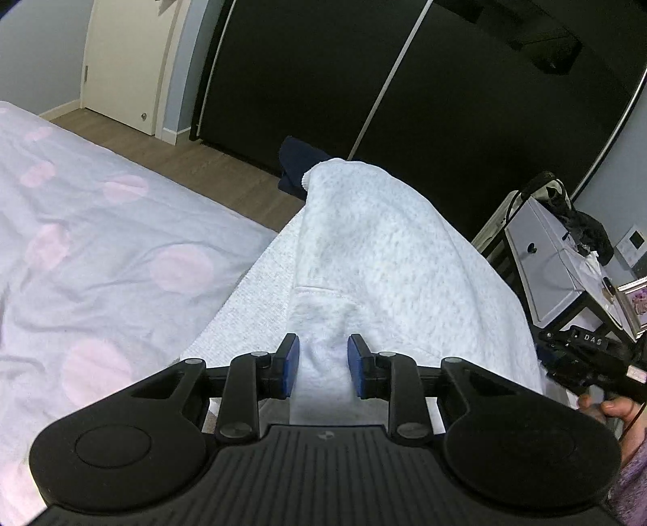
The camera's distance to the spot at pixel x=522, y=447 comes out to 1.8 in.
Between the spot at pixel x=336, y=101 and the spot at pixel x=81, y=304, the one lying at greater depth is the spot at pixel x=336, y=101.
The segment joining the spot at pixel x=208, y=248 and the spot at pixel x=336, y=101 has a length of 38.4 in.
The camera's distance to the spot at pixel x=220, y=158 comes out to 51.4 in.
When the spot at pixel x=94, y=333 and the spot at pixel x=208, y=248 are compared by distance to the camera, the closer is the spot at pixel x=94, y=333.
